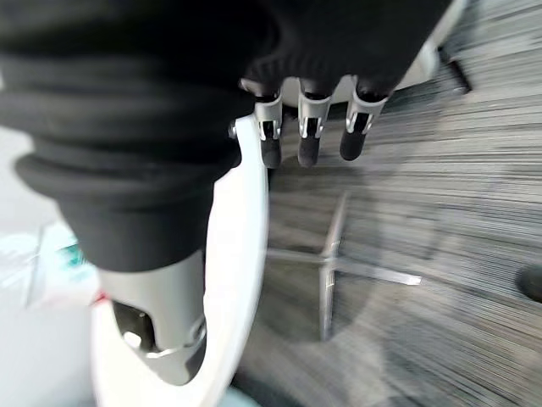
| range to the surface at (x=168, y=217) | 6.4 centimeters |
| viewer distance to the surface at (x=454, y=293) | 55.7 centimeters |
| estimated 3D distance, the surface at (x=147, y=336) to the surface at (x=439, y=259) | 66.9 centimeters |
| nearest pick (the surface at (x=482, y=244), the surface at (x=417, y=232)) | the surface at (x=482, y=244) |
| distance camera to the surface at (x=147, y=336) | 7.8 centimeters |
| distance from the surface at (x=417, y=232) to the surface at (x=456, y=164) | 17.1 centimeters |
